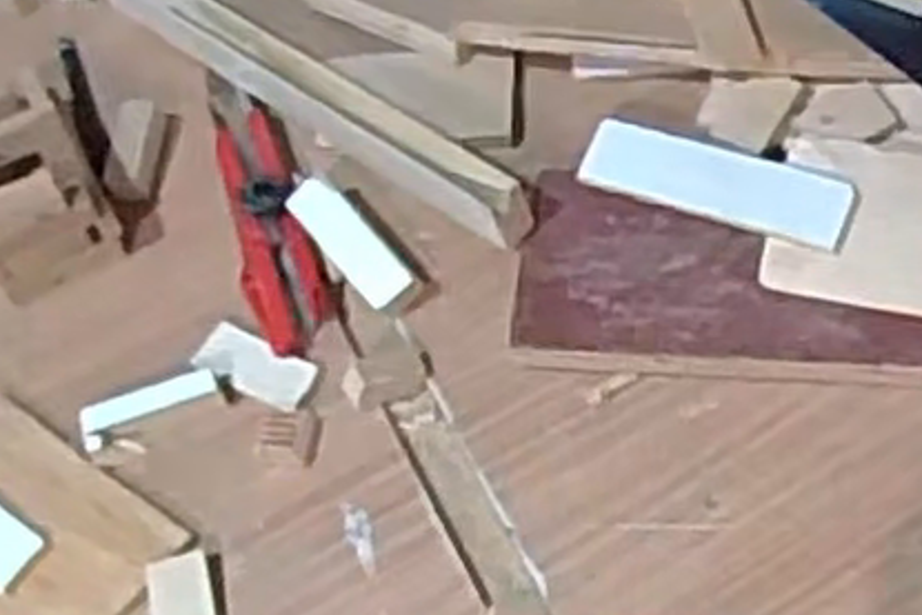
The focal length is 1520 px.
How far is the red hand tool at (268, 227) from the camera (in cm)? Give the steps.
Edges: (216, 86), (301, 359)
Actual span across the view ≈ 13.2 cm
Span in pixels = sqrt((301 - 216)^2 + (359 - 86)^2) = 286 px
Depth = focal length * actual span / span in pixels = 1520 * 13.2 / 286 = 70.2 cm
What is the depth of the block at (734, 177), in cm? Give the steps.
Edges: (584, 150), (850, 222)
Actual span across the view ≈ 12.3 cm
Span in pixels = sqrt((850 - 584)^2 + (222 - 150)^2) = 276 px
Depth = focal length * actual span / span in pixels = 1520 * 12.3 / 276 = 67.7 cm
